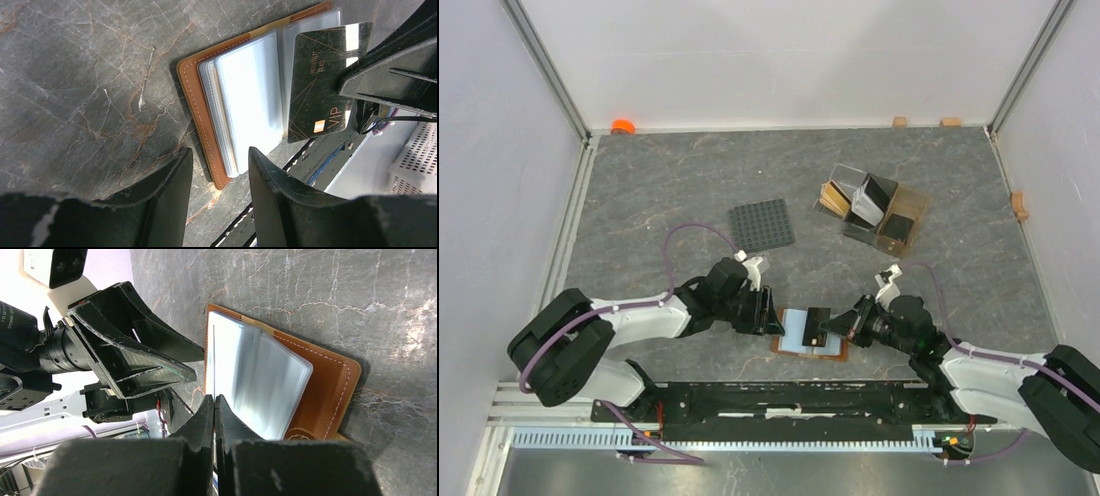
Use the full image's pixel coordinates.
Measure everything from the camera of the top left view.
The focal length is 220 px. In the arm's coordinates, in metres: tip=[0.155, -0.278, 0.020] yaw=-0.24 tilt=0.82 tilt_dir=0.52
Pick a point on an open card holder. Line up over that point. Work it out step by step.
Open card holder: pixel (193, 97)
Where the gripper would land: (212, 148)
Offset right in the picture ≈ -0.015 m
Offset up in the picture ≈ 0.039 m
Picture right, in the arm's axes = (cos(yaw), sin(yaw)) = (cos(-0.24), sin(-0.24)) = (0.971, -0.238)
Picture up, in the arm's axes = (-sin(yaw), cos(yaw)) = (0.238, 0.971)
Move = offset right * picture right + offset up * picture up = -0.015 * (0.971, -0.238) + 0.039 * (0.238, 0.971) = (-0.005, 0.041) m
Target = tip + move = (0.155, -0.278) + (-0.005, 0.041) = (0.150, -0.237) m
Distance to move = sqrt((-0.005)^2 + 0.041^2) = 0.041 m
Lined up before the move (within 0.02 m)? 0.041 >= 0.02, so no
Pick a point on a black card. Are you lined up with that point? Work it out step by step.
Black card: pixel (321, 85)
Where the gripper would land: (212, 148)
Offset right in the picture ≈ 0.069 m
Offset up in the picture ≈ 0.041 m
Picture right, in the arm's axes = (cos(yaw), sin(yaw)) = (cos(-0.24), sin(-0.24)) = (0.971, -0.238)
Picture up, in the arm's axes = (-sin(yaw), cos(yaw)) = (0.238, 0.971)
Move = offset right * picture right + offset up * picture up = 0.069 * (0.971, -0.238) + 0.041 * (0.238, 0.971) = (0.077, 0.023) m
Target = tip + move = (0.155, -0.278) + (0.077, 0.023) = (0.232, -0.255) m
Distance to move = sqrt(0.077^2 + 0.023^2) = 0.080 m
Lined up (within 0.02 m)? 0.080 >= 0.02, so no
